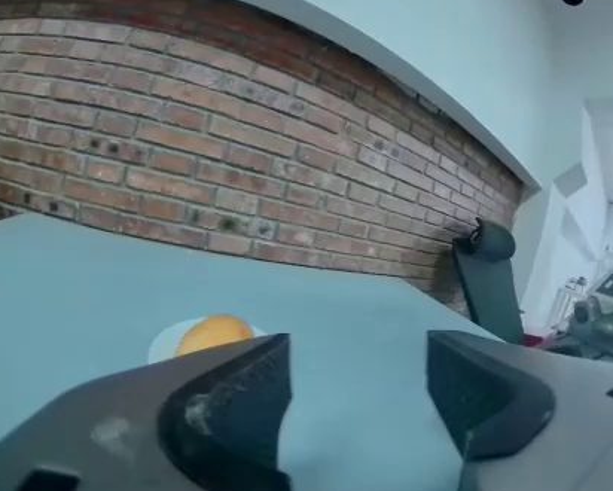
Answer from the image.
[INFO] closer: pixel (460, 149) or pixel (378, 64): Pixel (378, 64).
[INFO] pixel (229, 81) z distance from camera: 20 inches.
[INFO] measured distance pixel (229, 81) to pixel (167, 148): 9 inches.
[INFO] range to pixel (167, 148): 20 inches.
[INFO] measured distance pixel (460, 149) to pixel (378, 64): 21 inches.
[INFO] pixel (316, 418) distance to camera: 8 inches.
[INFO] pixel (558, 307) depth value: 72 inches.
